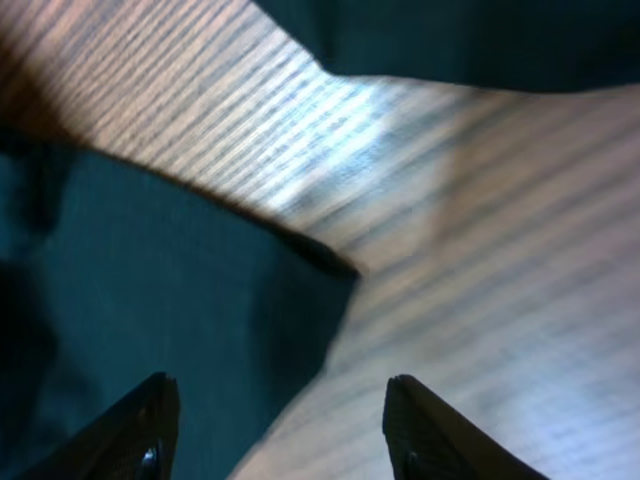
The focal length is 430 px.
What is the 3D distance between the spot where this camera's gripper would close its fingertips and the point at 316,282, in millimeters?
45

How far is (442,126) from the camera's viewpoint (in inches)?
4.54

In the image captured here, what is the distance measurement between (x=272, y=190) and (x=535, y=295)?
0.078 m

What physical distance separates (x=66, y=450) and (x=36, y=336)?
0.136 m

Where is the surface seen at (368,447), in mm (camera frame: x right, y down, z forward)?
(16, 69, 146)

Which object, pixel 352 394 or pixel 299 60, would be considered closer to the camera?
pixel 299 60

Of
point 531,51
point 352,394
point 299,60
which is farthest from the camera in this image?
point 352,394

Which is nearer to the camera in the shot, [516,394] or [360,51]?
[360,51]

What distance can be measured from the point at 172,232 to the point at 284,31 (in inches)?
2.80

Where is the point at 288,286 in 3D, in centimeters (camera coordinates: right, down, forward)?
(-1.0, 1.4, 13.6)

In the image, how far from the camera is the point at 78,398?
0.562ft

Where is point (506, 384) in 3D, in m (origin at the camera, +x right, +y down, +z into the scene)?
(0.053, 0.042, 0.130)

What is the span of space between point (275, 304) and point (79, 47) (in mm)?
103

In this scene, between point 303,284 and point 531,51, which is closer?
point 531,51

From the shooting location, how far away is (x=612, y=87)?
10.6cm

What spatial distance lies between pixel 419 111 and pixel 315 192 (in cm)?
3.6

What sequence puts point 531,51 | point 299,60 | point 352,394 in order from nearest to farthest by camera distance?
1. point 531,51
2. point 299,60
3. point 352,394

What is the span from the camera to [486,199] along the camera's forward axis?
118 mm

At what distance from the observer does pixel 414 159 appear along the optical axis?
0.390ft

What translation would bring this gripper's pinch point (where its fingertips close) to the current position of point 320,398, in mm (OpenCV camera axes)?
(9, 18, 50)

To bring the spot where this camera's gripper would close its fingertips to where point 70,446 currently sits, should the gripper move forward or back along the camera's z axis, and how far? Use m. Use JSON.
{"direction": "back", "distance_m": 0.036}

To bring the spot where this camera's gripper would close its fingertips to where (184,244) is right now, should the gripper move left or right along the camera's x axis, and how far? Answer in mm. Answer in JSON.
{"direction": "left", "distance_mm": 36}

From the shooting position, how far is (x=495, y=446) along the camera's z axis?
0.211 feet

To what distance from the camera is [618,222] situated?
0.113 meters

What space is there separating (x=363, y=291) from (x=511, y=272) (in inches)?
1.59

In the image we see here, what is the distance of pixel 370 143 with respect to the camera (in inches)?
4.72

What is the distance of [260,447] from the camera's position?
0.510ft
